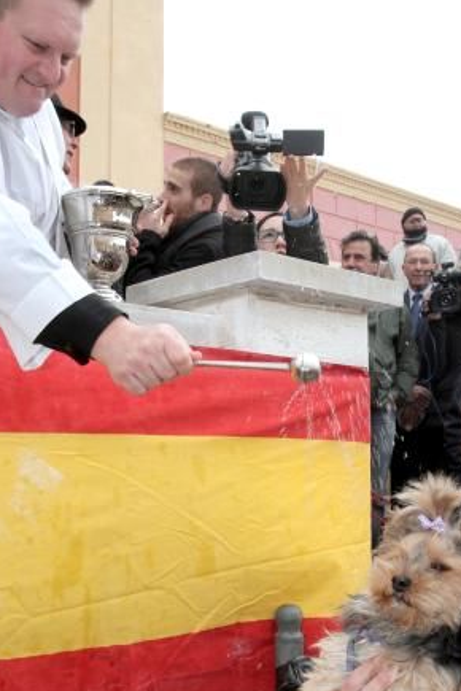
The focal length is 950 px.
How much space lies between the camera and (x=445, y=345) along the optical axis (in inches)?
212

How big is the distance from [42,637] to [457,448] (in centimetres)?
265

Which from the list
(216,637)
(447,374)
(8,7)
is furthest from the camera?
(447,374)

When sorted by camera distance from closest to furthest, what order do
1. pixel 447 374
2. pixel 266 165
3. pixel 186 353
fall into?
pixel 186 353, pixel 266 165, pixel 447 374

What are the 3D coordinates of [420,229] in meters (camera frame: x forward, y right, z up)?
(7.89, 1.56, 0.95)

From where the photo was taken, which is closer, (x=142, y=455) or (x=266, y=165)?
(x=142, y=455)

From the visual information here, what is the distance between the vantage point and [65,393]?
7.96 ft

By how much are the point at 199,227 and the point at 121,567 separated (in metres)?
1.61

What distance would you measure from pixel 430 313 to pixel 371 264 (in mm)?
489

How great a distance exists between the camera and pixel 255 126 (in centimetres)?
342

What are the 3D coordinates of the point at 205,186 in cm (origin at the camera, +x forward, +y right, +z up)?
(399, -10, 65)

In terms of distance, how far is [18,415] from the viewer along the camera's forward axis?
2.32 meters

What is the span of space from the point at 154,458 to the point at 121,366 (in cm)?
84

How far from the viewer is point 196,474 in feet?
8.82

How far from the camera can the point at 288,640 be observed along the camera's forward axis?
2.77 m

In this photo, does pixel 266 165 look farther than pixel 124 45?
No

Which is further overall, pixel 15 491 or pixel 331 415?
pixel 331 415

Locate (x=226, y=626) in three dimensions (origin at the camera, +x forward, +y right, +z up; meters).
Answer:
(2.71, -0.01, -0.82)

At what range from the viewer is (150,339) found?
1.81 meters

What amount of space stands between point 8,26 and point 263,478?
142 cm

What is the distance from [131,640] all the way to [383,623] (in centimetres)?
73

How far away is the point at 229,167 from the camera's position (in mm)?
3526

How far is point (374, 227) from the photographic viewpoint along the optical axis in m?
15.6
